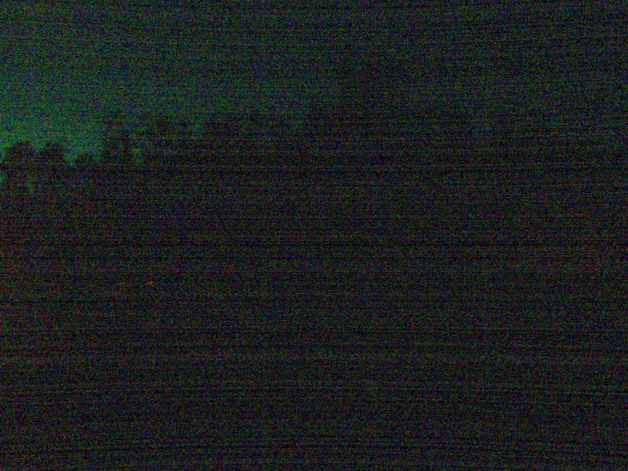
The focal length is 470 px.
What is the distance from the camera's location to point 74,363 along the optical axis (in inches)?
274

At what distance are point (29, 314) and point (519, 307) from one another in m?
13.7

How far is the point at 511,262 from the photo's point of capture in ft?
62.9

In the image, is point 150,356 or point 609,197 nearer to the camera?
point 150,356

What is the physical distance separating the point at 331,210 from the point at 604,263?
126 feet

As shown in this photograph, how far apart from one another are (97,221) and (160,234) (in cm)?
1235

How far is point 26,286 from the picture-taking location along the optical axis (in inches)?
947

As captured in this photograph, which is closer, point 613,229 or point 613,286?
point 613,286

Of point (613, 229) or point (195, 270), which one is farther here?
point (195, 270)

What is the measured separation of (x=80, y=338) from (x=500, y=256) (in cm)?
1605

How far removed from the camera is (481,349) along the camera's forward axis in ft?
27.9

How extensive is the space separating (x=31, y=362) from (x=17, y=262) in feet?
202

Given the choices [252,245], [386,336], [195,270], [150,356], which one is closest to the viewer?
[150,356]

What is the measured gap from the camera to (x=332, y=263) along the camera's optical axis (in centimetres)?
2345

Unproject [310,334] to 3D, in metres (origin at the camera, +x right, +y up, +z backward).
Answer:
(-0.09, -2.06, -10.05)

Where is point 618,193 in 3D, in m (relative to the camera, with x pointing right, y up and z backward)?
(23.54, 3.09, -37.49)

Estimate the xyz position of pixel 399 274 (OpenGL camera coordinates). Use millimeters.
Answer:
(3845, -1702, -21448)

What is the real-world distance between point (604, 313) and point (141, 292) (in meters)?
16.5

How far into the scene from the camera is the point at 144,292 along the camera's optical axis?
1971 cm

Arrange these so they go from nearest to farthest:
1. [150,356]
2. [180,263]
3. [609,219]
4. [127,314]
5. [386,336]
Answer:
[150,356], [386,336], [127,314], [609,219], [180,263]

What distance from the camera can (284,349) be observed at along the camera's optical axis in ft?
27.2

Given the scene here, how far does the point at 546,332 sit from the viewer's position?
35.1 ft

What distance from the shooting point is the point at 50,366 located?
6749 millimetres
